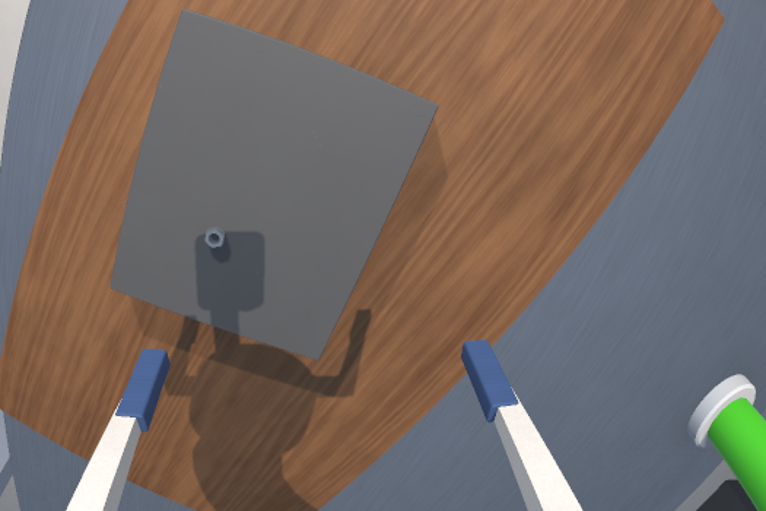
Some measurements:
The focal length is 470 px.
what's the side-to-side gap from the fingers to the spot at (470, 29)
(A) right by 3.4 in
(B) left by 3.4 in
A

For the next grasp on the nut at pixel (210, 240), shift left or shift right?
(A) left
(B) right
A

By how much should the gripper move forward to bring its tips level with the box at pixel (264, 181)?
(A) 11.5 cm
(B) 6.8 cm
A

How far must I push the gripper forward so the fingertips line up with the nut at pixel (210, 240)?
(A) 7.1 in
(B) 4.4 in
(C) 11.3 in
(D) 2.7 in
B

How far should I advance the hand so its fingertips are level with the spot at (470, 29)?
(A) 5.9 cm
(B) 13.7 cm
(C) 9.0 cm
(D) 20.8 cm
B

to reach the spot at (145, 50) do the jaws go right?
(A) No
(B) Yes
A

